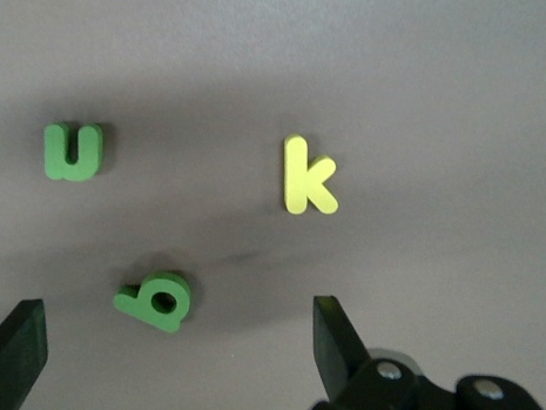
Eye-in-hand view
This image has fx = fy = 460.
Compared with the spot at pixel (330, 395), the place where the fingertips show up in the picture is higher.
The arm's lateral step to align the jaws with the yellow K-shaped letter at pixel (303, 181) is 5.0 cm to the right.
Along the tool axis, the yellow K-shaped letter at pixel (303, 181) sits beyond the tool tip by 3.2 cm.
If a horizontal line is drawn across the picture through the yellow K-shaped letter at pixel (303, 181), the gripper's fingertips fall below it.
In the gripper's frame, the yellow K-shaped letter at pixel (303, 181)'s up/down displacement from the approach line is 3.8 cm up.
